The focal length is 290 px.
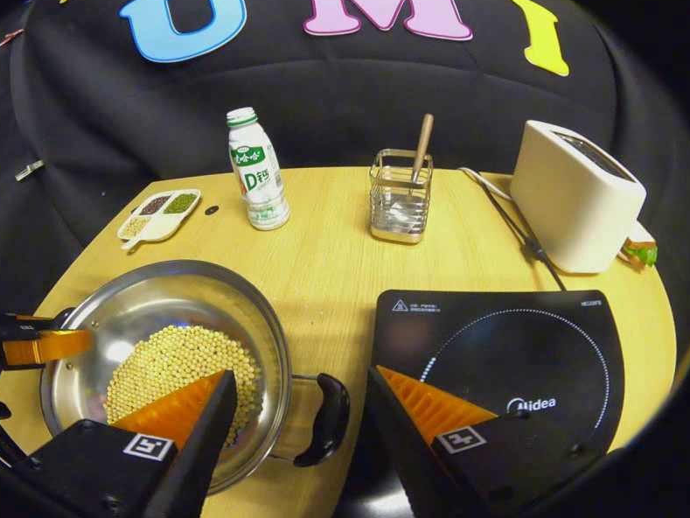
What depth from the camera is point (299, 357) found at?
271 millimetres

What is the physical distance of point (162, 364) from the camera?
0.694ft

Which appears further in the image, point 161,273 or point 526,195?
point 526,195

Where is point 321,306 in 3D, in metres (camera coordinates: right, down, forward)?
(-0.026, 0.062, 0.319)

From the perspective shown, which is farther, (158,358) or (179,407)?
(158,358)

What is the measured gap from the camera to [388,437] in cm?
9.5

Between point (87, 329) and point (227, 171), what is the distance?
59.9 centimetres

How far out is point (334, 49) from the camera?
1.463 feet

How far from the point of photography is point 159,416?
78 mm

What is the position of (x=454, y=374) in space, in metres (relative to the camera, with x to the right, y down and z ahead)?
(0.091, 0.103, 0.196)

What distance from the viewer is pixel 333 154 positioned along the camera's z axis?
2.158ft

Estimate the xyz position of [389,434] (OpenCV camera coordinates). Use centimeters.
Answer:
(2.2, 8.2, 9.6)

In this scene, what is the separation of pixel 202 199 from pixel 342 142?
36.4cm

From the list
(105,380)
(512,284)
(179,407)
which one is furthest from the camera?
(512,284)

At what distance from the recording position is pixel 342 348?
0.278 metres

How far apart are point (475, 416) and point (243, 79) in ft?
2.363

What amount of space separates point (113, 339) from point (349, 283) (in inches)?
11.24

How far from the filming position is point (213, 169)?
662 mm

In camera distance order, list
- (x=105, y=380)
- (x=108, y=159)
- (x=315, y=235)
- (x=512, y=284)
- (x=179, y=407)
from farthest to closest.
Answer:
(x=108, y=159) → (x=315, y=235) → (x=512, y=284) → (x=105, y=380) → (x=179, y=407)

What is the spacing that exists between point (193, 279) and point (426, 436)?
236 millimetres

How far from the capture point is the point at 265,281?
352 mm

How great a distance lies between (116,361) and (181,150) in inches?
24.82

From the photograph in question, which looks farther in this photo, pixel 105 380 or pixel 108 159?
pixel 108 159
